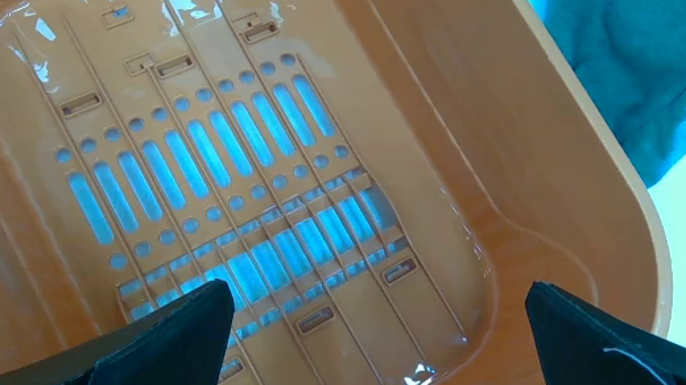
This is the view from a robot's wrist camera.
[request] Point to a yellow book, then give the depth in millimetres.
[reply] yellow book not found
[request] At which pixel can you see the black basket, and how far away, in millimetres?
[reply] not in frame
